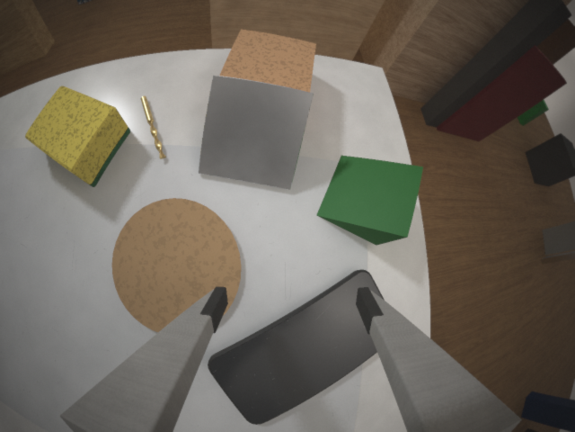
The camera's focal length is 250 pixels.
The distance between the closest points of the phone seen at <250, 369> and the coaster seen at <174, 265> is 1.9 cm.
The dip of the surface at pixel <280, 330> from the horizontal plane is 0 degrees.
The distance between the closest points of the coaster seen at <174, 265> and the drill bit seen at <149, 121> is 3.5 cm.
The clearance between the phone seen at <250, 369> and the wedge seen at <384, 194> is 2.4 cm.
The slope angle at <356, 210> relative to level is 38 degrees.
